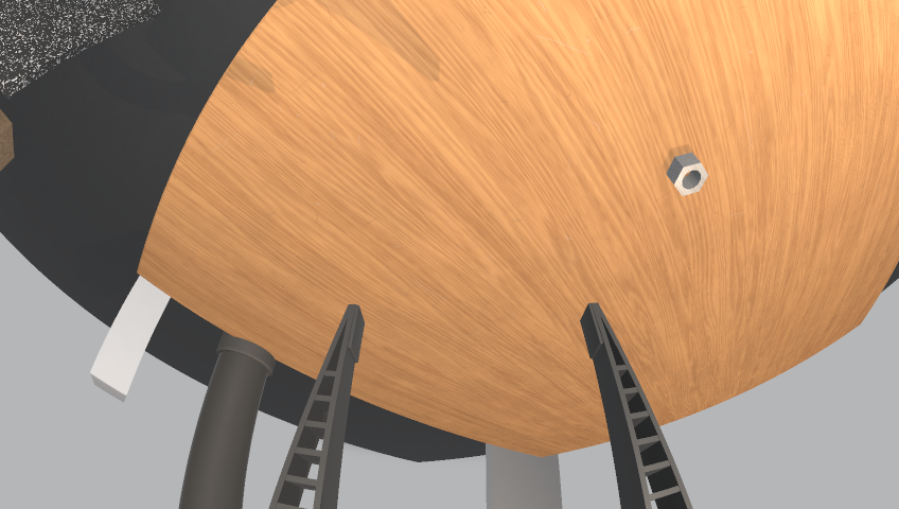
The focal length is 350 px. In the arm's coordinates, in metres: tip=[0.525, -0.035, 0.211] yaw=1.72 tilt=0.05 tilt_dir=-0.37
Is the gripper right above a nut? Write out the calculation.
Nut: at (691, 178)
Going straight down, the gripper lands at: (469, 151)
Error right in the image ≈ 0.162 m
Error up in the image ≈ -0.003 m
Image right, in the arm's axes = (cos(yaw), sin(yaw)) = (cos(1.72), sin(1.72)) = (-0.149, 0.989)
Image up, in the arm's axes = (-sin(yaw), cos(yaw)) = (-0.989, -0.149)
Move = error right × image right + error up × image up = 0.162 × (-0.149, 0.989) + (-0.003) × (-0.989, -0.149) = (-0.021, 0.161) m
New position = tip + move = (0.525, -0.035) + (-0.021, 0.161) = (0.504, 0.126) m
Distance to move = √((-0.021)² + 0.161²) = 0.162 m
Lined up (within 0.02 m)? 0.162 ≥ 0.02, so no
